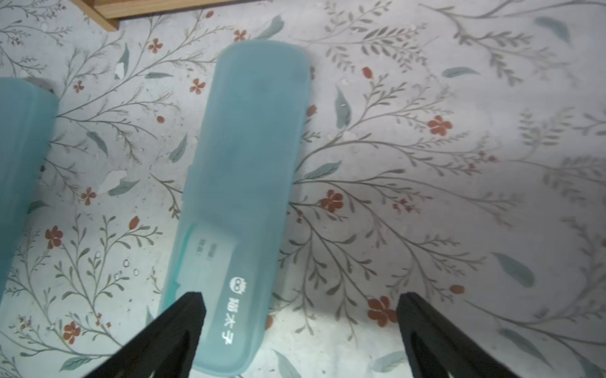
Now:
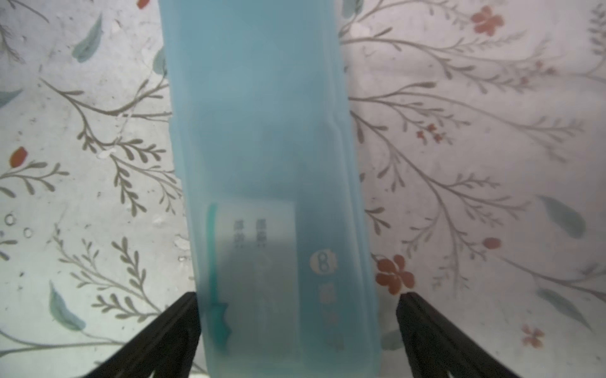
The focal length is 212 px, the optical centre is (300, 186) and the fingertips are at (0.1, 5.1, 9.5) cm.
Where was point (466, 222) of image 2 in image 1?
[435, 272]
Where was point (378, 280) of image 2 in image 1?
[369, 315]
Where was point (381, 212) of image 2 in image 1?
[369, 263]
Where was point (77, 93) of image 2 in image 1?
[170, 182]
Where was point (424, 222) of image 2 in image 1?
[402, 271]
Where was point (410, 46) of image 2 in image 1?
[384, 145]
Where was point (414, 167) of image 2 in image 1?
[392, 230]
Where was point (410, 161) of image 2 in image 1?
[389, 225]
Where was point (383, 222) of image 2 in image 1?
[371, 270]
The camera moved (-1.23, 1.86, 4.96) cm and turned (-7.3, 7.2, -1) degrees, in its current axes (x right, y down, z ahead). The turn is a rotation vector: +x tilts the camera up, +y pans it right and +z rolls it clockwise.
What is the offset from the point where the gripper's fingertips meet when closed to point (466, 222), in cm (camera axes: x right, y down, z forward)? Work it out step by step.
In image 1: (435, 272)
Lens distortion: small
With the camera's turn undone = (435, 272) rotated by (7.3, -7.2, 1) degrees = (395, 239)
Shift in x = 395 - 466 = -71 px
Pixels from centre = 395 - 300 = 95 px
Depth = (focal length * move right - pixels from centre * move ahead) / shift = (212 * (-1.23) - 95 * 4.96) / (-71) = (-260.76 - 471.2) / (-71) = -731.96 / (-71) = 10.3 cm
Right of the camera = (x - centre x) * depth / focal length = (466 - 300) * 10.3 / 212 = 8.1 cm
Down from the camera = (y - centre y) * depth / focal length = (222 - 186) * 10.3 / 212 = 1.7 cm
Offset = (right, down, depth) - fingertips = (8.1, 1.7, 10.3) - (0.1, 5.1, 9.5) = (8.0, -3.4, 0.8) cm
Would closing now pinch that exact spot? no
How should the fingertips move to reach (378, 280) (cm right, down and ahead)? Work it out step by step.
In image 1: (369, 315)
Lens distortion: small
With the camera's turn undone = (369, 315) rotated by (7.3, -7.2, 1) degrees = (335, 278)
Shift in x = 335 - 378 = -43 px
Pixels from centre = 335 - 300 = 35 px
Depth = (focal length * move right - pixels from centre * move ahead) / shift = (212 * (-1.23) - 35 * 4.96) / (-43) = (-260.76 - 173.6) / (-43) = -434.36 / (-43) = 10.1 cm
Right of the camera ~ 3.7 cm
Down from the camera ~ 4.2 cm
Offset = (right, down, depth) - fingertips = (3.7, 4.2, 10.1) - (0.1, 5.1, 9.5) = (3.6, -0.9, 0.6) cm
Would closing now pinch that exact spot? maybe
